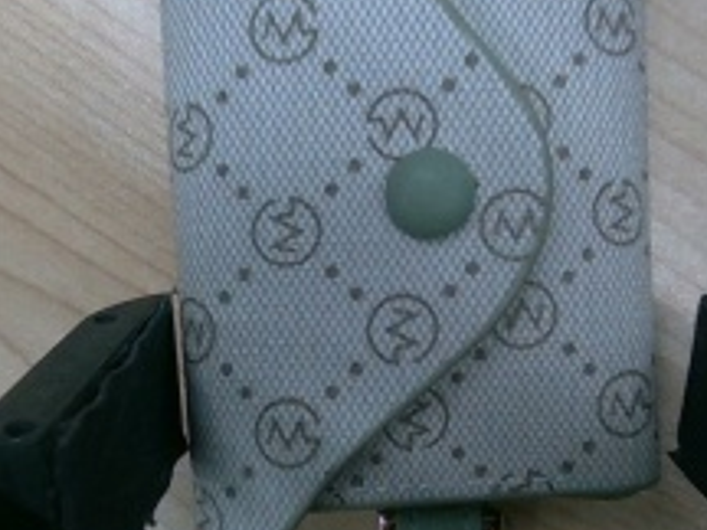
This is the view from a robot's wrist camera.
**What is the depth separation between the grey monogrammed key pouch near column 400, row 145 and the spot at pixel column 139, row 191, the farther of the two? [cm] Reply in plain English.**
About 2.7 centimetres.

**What is the depth separation between the spot at pixel column 253, row 27 and the spot at pixel column 21, row 302, the farther of the two? [cm] Reply in plain English.**
About 2.7 centimetres.

**how far is the spot at pixel column 21, row 302 from the grey monogrammed key pouch near column 400, row 145 in real life
[cm] Reply in plain English.**
I'd say 6.8 centimetres.

**Can you tell how far the spot at pixel column 155, row 387 is from the camera? [cm] Reply in plain English.**
8.2 centimetres or so.

**How far does the spot at pixel column 60, row 358 lie from the point of view of this shot? [cm] Reply in plain English.**
7.4 centimetres.

